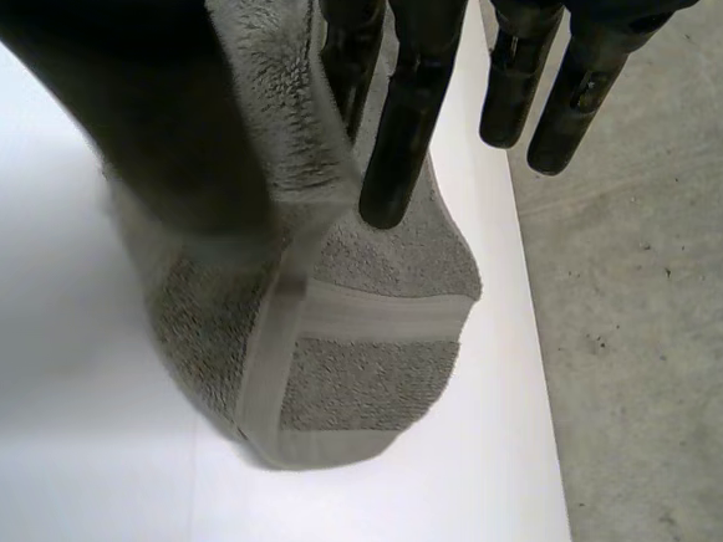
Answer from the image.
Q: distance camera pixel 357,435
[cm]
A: About 26.3 centimetres.
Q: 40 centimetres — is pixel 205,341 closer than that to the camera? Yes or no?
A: Yes.
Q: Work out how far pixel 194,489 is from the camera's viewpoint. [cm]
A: About 19.5 centimetres.
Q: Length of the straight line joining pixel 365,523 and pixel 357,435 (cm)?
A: About 5.4 centimetres.
